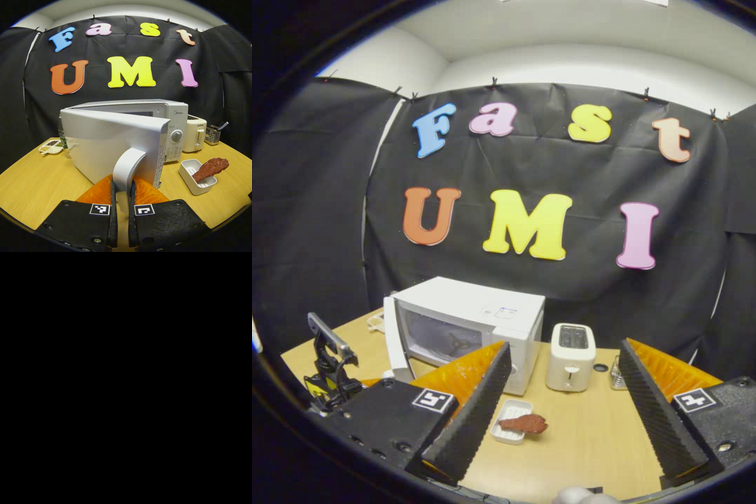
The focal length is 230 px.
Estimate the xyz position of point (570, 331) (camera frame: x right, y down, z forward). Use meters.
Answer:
(0.198, 0.286, 0.638)

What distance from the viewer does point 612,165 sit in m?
0.800

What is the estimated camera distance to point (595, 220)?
2.766 feet

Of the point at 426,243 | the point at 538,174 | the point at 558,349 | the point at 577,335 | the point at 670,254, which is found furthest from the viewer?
the point at 426,243

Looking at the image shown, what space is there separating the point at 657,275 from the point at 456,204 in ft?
3.134

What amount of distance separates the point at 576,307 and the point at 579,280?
0.137 m

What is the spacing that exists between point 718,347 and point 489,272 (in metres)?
1.100

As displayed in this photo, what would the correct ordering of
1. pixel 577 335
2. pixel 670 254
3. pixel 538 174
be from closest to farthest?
pixel 577 335 → pixel 670 254 → pixel 538 174

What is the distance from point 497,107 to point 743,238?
4.331ft

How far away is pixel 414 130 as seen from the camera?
1016 mm

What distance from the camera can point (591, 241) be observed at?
84.8cm

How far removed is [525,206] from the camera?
0.945 m

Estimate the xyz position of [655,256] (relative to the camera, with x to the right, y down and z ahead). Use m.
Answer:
(0.602, 0.018, 0.748)

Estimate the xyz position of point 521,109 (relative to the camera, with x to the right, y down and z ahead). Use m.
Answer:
(0.032, -0.793, 0.890)

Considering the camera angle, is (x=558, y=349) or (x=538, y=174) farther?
(x=538, y=174)

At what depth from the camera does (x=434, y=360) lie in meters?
0.605

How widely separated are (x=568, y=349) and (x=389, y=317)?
18.89 inches

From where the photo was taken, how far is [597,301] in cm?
84.3

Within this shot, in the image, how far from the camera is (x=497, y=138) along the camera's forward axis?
93.1 centimetres

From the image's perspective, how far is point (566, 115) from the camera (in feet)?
2.716

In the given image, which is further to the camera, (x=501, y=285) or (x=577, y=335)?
(x=501, y=285)

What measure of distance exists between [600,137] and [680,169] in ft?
1.295

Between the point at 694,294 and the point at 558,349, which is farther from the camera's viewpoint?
the point at 694,294
